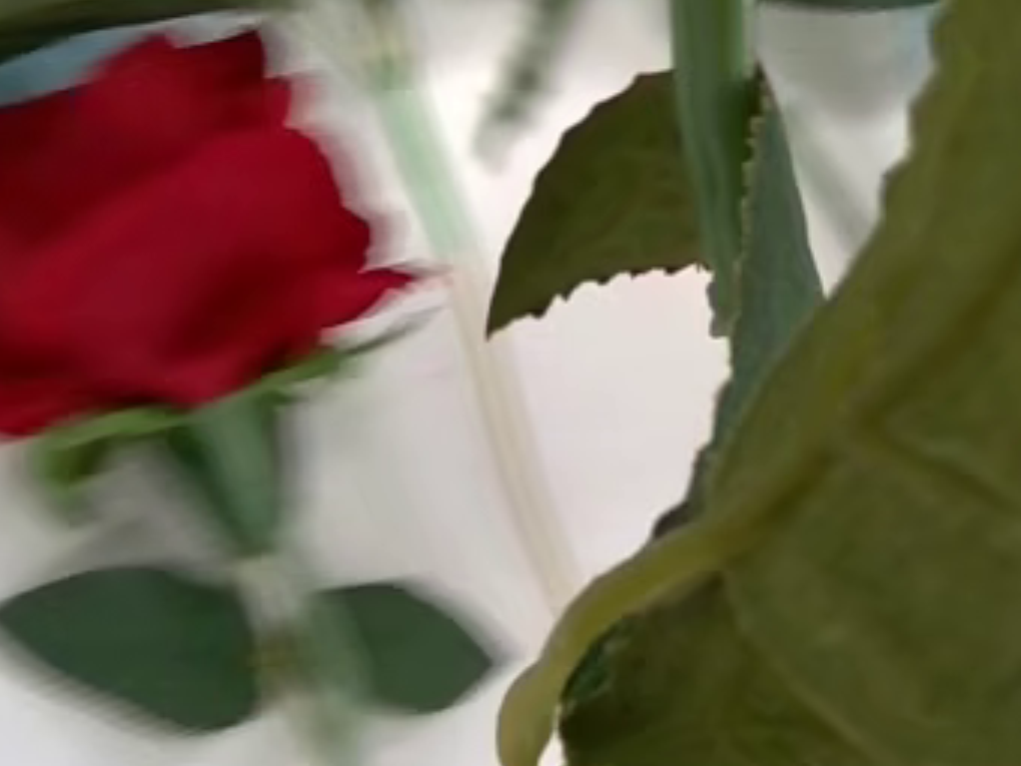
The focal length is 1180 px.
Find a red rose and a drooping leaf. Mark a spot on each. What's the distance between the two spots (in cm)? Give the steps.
Red rose: at (181, 226), depth ≈ 18.6 cm
Drooping leaf: at (166, 647), depth ≈ 23.3 cm
Gap in the image plane ≈ 8.5 cm
Depth gap = 23.3 − 18.6 = 4.7 cm
Straight-line distance = √(gap in the image plane² + depth gap²) = √(8.5² + 4.7²) = 9.7 cm
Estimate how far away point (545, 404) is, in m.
0.32
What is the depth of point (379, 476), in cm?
28.2
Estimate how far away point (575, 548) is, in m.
0.32
